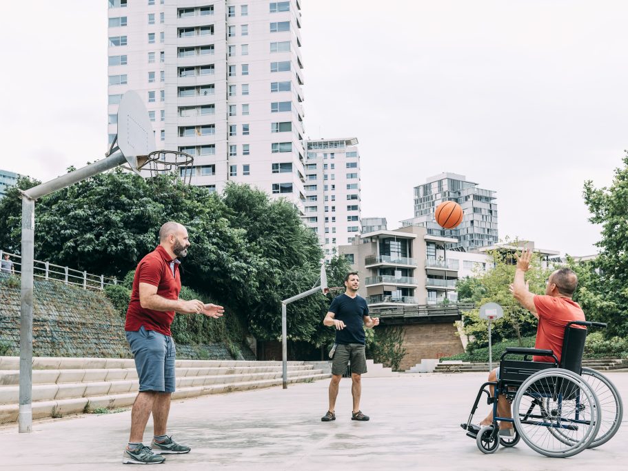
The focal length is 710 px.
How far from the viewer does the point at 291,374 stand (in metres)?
34.1

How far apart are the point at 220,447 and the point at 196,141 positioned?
70604mm

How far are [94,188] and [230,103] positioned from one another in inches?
1810

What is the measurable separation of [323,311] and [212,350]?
11313 millimetres

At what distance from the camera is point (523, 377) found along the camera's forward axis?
575 centimetres

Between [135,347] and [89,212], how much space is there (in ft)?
86.6

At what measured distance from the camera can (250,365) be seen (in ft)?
96.2

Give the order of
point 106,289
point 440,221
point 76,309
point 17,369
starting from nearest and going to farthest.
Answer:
point 17,369 < point 440,221 < point 76,309 < point 106,289

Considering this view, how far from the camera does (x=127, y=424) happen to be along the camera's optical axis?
9605 mm

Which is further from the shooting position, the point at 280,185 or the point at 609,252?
the point at 280,185

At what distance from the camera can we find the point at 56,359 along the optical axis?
41.0 feet

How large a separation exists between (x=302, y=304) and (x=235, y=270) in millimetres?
7793

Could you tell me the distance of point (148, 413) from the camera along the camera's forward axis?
572 cm

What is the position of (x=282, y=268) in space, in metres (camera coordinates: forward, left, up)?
(41.83, 1.84, -1.96)

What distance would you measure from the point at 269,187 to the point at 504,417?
69.8 meters

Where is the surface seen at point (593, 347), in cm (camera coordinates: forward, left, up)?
(3820, -1513, -605)

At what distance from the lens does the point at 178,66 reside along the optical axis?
2991 inches

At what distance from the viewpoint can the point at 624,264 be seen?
35418 mm

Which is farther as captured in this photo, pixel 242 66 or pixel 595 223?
pixel 242 66

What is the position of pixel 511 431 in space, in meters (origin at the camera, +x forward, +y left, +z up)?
(6.20, -1.73, -1.72)

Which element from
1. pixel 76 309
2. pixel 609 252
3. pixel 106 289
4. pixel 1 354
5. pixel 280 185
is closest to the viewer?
pixel 1 354

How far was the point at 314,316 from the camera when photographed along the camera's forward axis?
41251 mm

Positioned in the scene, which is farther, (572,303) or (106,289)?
(106,289)
